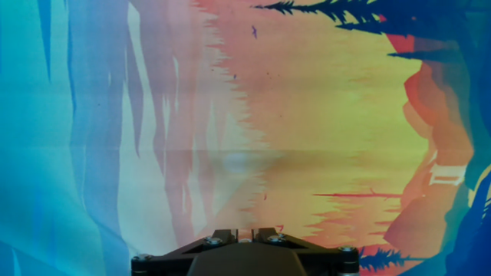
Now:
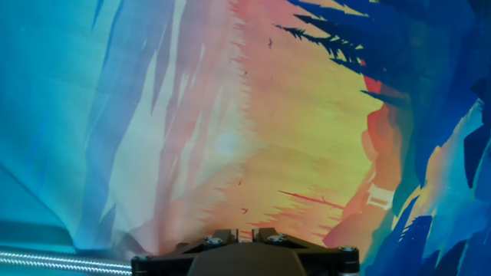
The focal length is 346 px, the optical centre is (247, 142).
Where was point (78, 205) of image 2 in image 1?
[99, 265]
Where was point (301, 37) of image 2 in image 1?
[291, 11]
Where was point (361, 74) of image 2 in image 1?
[383, 34]
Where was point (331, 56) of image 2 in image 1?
[337, 22]
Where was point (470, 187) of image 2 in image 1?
out of view
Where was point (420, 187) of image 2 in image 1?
out of view
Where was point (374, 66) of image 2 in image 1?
[399, 18]
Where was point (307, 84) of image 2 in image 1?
[315, 68]
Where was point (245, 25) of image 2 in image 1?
[217, 20]
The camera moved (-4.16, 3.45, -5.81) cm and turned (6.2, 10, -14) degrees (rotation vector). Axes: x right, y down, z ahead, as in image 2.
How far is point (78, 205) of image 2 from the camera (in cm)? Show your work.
Same point in image 1: (99, 265)
Lens distortion: small
Corrected for the turn = (99, 265) rotated by (-6.2, -10, 14) degrees = (-23, 270)
Parallax in x = -23 − 78 = -101 px
Pixels from centre = -23 − 247 = -270 px
Depth = (focal length × move right − pixels from centre × move ahead) ÷ parallax = (346 × (-4.16) − (-270) × (-5.81)) ÷ (-101) = (-1439.36 − 1568.7) ÷ (-101) = -3008.06 ÷ (-101) = 29.8 cm
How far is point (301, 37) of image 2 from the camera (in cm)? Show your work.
Same point in image 1: (291, 11)
Lens distortion: small
Corrected for the turn = (291, 11) rotated by (-6.2, -10, 14) degrees = (255, 60)
Parallax in x = 255 − 301 = -46 px
Pixels from centre = 255 − 247 = 8 px
Depth = (focal length × move right − pixels from centre × move ahead) ÷ parallax = (346 × (-4.16) − 8 × (-5.81)) ÷ (-46) = (-1439.36 − (-46.48)) ÷ (-46) = -1392.88 ÷ (-46) = 30.3 cm
